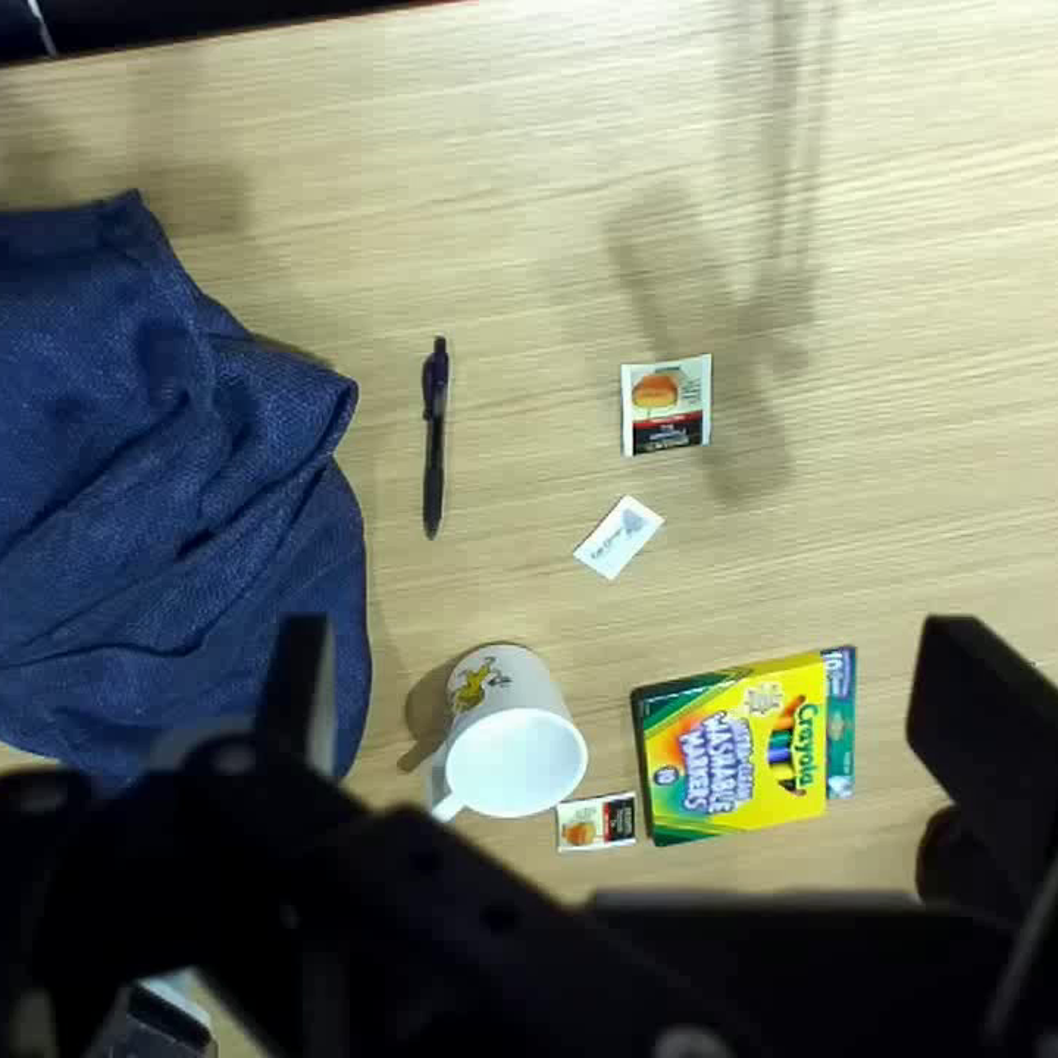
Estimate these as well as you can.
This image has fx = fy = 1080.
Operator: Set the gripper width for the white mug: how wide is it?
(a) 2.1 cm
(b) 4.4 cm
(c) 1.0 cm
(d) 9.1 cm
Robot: (d) 9.1 cm
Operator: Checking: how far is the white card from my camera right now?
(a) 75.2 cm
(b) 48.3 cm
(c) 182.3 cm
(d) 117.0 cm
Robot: (a) 75.2 cm
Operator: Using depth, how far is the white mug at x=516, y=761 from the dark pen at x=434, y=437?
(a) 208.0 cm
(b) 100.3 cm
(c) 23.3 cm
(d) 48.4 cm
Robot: (c) 23.3 cm
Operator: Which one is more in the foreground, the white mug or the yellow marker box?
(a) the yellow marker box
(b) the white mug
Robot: (b) the white mug
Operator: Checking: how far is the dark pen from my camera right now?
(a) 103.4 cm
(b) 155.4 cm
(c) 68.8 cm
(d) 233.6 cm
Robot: (c) 68.8 cm
